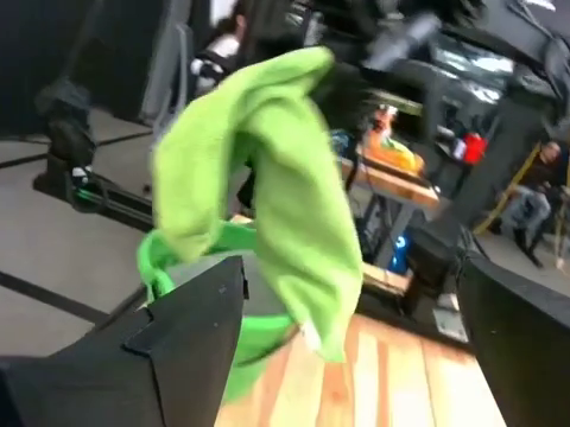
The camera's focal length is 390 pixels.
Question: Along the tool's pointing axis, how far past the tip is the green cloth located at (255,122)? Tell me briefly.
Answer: Something like 164 mm.

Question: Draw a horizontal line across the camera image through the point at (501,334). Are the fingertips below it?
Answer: No.

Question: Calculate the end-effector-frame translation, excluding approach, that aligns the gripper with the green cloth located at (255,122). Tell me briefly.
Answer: Move 55 mm to the left and 20 mm up.

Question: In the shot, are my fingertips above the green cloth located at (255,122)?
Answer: No.

